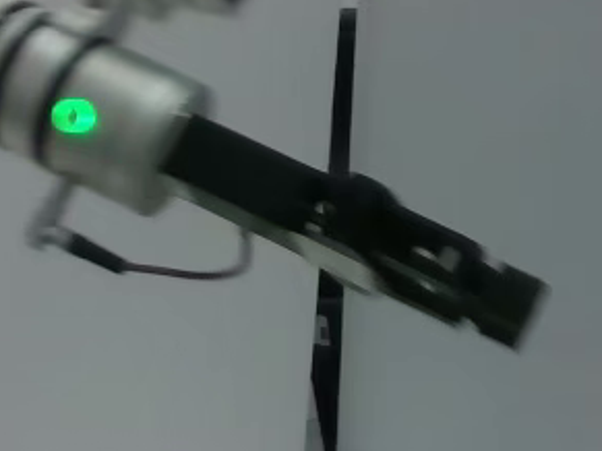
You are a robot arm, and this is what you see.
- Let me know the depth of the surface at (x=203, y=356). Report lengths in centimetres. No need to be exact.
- 93 centimetres.
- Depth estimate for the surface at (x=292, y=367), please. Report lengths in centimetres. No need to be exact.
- Estimated at 98 centimetres.
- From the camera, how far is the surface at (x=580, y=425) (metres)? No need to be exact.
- Close to 0.80 metres.
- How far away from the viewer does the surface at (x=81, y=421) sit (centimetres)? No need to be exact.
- Depth: 88 centimetres.
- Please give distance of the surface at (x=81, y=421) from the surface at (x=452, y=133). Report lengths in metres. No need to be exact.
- approx 0.34 metres
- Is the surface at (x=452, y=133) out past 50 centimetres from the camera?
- Yes.
